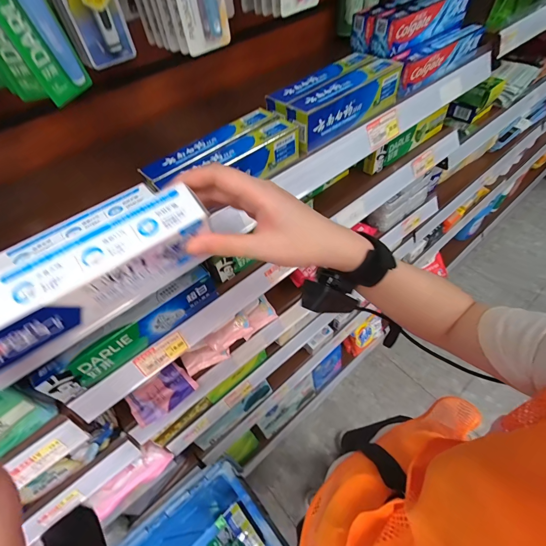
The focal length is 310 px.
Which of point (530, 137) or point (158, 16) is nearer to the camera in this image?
point (158, 16)

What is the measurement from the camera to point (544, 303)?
1.45 meters

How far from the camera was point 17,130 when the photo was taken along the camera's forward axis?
40.3 centimetres

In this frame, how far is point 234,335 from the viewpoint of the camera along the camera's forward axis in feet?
1.87

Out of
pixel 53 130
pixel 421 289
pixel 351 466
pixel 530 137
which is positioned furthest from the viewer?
pixel 530 137

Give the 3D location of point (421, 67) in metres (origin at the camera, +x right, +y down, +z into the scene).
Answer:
(0.222, -0.308, 0.461)

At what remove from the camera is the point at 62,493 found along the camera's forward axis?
1.662ft

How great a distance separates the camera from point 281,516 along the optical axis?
3.847ft

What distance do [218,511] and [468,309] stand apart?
0.83 m

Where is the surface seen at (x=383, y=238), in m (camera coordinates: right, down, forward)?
(0.283, -0.088, 0.787)

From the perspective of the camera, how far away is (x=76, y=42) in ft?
1.06

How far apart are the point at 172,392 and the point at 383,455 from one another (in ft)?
1.16

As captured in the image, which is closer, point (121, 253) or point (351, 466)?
point (121, 253)

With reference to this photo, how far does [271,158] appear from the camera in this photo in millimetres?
373

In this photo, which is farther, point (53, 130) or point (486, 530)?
point (53, 130)

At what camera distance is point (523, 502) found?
0.18 meters

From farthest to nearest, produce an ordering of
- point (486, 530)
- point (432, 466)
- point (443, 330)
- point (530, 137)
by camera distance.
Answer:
point (530, 137)
point (443, 330)
point (432, 466)
point (486, 530)

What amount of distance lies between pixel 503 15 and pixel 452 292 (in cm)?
56.0

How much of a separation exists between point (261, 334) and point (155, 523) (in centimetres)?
39.9

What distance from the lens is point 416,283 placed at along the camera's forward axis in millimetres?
332

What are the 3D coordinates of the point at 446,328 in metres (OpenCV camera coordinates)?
(0.209, 0.067, 0.370)

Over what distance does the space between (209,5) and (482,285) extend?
1.68 metres

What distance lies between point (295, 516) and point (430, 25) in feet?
4.90
